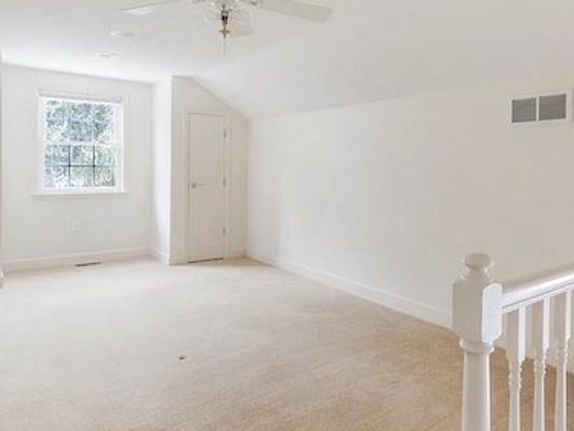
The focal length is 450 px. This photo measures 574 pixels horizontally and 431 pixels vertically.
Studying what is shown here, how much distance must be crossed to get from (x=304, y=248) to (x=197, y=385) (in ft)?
8.86

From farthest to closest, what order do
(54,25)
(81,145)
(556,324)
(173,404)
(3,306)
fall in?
1. (81,145)
2. (3,306)
3. (54,25)
4. (173,404)
5. (556,324)

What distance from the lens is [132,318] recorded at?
13.3 ft

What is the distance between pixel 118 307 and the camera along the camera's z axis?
4.35 metres

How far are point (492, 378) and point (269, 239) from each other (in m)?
3.65

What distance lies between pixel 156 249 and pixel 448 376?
4.60 meters

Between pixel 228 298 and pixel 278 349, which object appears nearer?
pixel 278 349

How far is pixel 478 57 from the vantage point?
118 inches

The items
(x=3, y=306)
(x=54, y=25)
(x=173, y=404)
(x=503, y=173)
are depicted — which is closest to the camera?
(x=173, y=404)

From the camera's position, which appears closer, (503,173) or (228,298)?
(503,173)

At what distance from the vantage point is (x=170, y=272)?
563 centimetres

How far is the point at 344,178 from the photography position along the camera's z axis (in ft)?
15.4

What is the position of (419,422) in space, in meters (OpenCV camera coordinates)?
(0.70, 1.07, 2.37)

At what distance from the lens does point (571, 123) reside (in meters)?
2.74

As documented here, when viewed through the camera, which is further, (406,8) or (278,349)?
(278,349)

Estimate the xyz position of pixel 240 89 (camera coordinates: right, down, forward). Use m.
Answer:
(-0.55, -1.56, 5.46)

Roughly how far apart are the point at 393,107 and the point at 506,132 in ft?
3.82

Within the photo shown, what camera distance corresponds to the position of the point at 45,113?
18.8 ft

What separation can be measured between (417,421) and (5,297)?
4.16 m

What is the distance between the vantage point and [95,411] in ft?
8.61

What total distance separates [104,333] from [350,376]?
6.51 ft

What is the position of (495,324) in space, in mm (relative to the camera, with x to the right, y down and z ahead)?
(513, 266, 1071)

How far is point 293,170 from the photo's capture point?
5.46m
